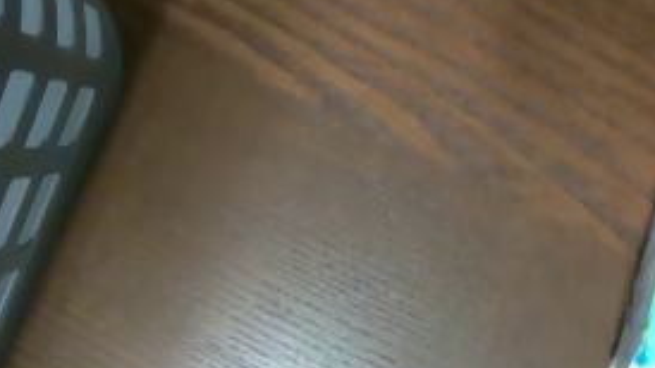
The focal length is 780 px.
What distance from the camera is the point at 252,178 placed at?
12.52 inches

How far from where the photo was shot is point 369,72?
1.014 ft

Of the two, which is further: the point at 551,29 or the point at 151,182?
the point at 151,182

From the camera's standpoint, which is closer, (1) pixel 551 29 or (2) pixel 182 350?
(1) pixel 551 29

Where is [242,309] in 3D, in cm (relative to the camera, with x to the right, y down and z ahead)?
(-3.3, 5.1, 31.9)

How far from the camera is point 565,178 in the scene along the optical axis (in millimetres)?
295

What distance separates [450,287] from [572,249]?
50 mm

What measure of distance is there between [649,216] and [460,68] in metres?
0.093

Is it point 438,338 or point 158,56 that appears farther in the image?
point 158,56

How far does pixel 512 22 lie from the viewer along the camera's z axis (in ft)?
0.979

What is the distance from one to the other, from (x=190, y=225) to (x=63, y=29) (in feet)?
0.339

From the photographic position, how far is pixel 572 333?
294mm

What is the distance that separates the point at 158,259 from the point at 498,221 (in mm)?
138

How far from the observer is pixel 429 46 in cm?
30.5

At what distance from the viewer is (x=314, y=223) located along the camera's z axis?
12.34 inches

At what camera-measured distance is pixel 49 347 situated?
33.4cm

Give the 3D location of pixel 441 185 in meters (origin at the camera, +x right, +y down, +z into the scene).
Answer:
(0.045, 0.001, 0.304)

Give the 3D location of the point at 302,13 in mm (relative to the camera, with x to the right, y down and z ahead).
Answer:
(-8, -66, 314)

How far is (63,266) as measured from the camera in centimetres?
33.3

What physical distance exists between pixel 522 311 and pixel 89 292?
0.578ft

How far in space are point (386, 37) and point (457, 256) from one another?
0.090 meters
